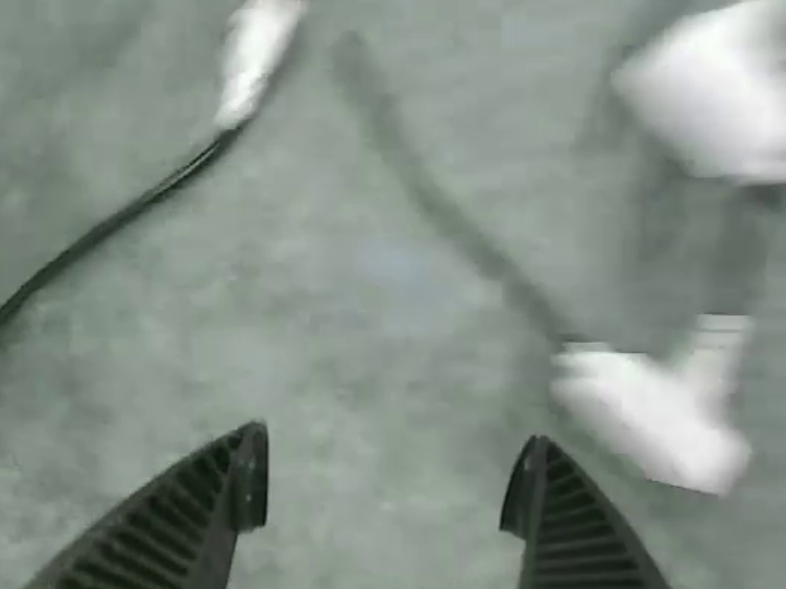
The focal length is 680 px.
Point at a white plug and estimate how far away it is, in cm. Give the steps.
Pixel: (265, 24)
Edge pixels: (227, 39), (278, 65)
Span in the image = √((278 − 227)² + (65 − 39)²) = 57 px
True span ≈ 2.0 cm
Distance from the camera = focal length × true span / span in the image = 680 × 2.0 / 57 = 23.9 cm
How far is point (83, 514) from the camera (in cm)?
23.0
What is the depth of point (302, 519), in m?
0.236
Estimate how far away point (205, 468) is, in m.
0.114
